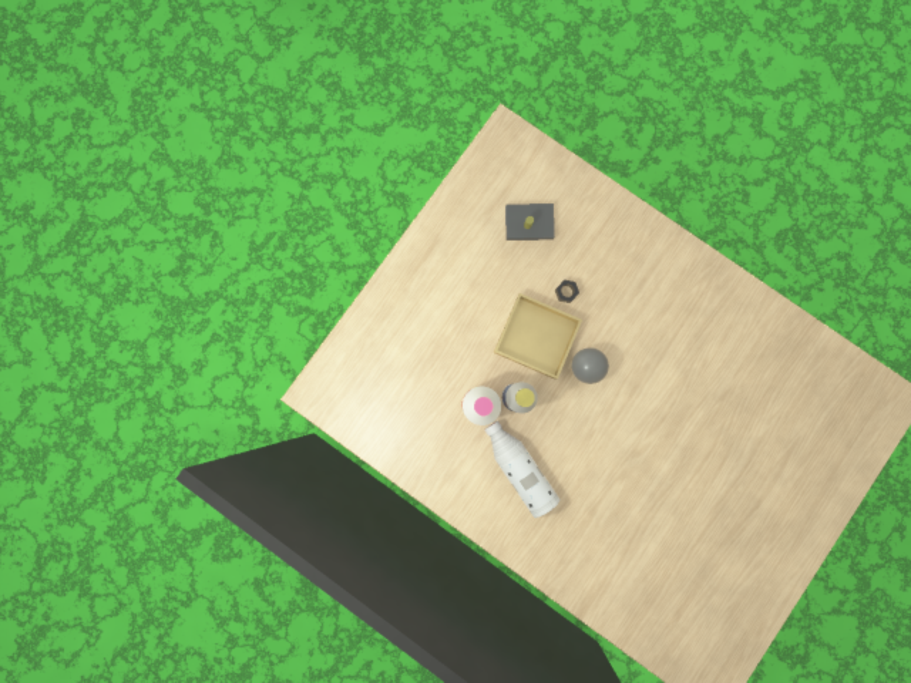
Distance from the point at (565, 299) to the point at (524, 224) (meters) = 0.162
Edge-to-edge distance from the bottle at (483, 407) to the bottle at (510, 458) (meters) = 0.010
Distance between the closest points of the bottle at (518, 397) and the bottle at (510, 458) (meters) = 0.029
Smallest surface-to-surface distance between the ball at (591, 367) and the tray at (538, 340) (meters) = 0.011
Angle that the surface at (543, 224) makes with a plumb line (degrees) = 90
